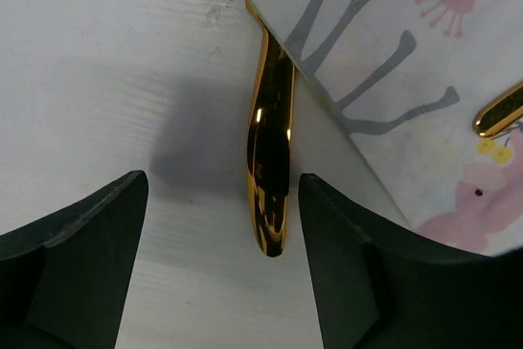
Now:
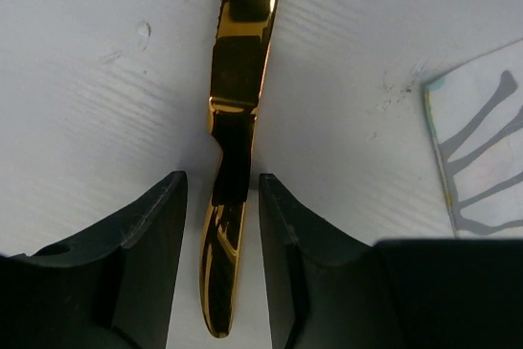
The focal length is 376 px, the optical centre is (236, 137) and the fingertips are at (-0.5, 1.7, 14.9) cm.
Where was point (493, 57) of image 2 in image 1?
out of view
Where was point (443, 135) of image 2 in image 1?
[282, 31]
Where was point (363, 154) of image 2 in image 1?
[214, 73]
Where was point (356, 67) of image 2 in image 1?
out of view
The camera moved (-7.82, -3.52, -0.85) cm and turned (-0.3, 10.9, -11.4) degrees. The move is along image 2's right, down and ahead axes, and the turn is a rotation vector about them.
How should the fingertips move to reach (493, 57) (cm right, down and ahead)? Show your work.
Match in image 1: out of view, so can't triangulate
Depth by eye ~ 13.0 cm
Right of the camera = (x - centre x) * depth / focal length = (493 - 236) * 13.0 / 376 = 8.9 cm
Down from the camera = (y - centre y) * depth / focal length = (57 - 137) * 13.0 / 376 = -2.8 cm
Offset = (right, down, depth) - fingertips = (8.9, -2.8, 13.0) - (-0.5, 1.7, 14.9) = (9.4, -4.5, -1.9) cm
Between the fingers? no
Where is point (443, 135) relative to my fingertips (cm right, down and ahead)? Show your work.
Match in image 1: (282, 31)
Lens distortion: small
With the camera's turn undone = (282, 31) rotated by (0.3, -10.9, 11.4) degrees = (231, 34)
Shift in x = 231 - 443 = -212 px
Pixels from centre = 231 - 236 = -5 px
Depth = (focal length * move right - pixels from centre * move ahead) / shift = (376 * (-7.82) - (-5) * (-0.85)) / (-212) = (-2940.32 - 4.25) / (-212) = -2944.57 / (-212) = 13.9 cm
Right of the camera = (x - centre x) * depth / focal length = (443 - 236) * 13.9 / 376 = 7.7 cm
Down from the camera = (y - centre y) * depth / focal length = (135 - 137) * 13.9 / 376 = -0.1 cm
Offset = (right, down, depth) - fingertips = (7.7, -0.1, 13.9) - (-0.5, 1.7, 14.9) = (8.2, -1.8, -1.0) cm
Between the fingers? no
